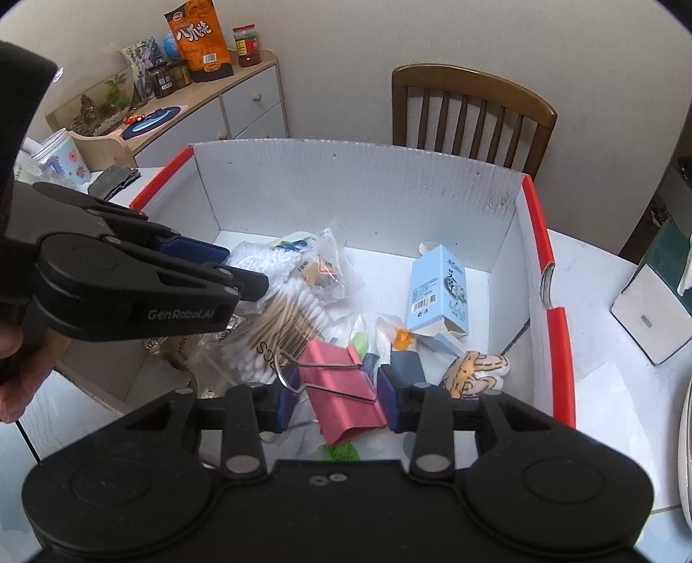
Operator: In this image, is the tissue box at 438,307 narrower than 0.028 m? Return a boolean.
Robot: false
